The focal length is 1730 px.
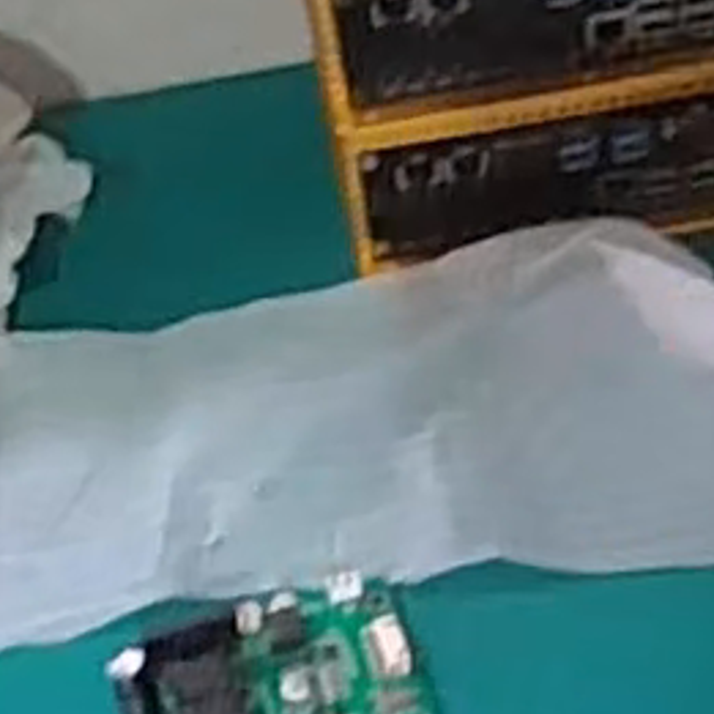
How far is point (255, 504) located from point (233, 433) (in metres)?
0.04

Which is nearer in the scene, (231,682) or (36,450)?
(231,682)

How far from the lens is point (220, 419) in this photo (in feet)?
2.02

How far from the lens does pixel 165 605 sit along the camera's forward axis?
21.84 inches

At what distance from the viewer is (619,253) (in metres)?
0.63

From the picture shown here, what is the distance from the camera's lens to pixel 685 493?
21.79 inches

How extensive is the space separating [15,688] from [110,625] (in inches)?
1.37

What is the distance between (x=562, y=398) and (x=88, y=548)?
16.7 centimetres

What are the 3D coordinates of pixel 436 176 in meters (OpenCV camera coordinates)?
(0.030, -0.068, 0.648)

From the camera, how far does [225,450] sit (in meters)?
0.60

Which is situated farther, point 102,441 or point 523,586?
point 102,441

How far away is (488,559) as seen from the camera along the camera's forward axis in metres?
0.55

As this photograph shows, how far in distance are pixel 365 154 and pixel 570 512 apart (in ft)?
0.53

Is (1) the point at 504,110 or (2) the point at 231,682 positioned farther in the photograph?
(1) the point at 504,110

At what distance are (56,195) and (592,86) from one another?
0.21 meters

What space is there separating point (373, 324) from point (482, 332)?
4.3cm

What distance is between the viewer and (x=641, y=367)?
0.59 metres

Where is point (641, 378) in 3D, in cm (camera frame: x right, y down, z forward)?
(9.8, 0.7, 59.3)

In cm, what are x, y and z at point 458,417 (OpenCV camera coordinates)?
(3.5, 2.1, 60.0)

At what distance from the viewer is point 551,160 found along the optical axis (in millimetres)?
649

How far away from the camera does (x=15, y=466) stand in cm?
61.3
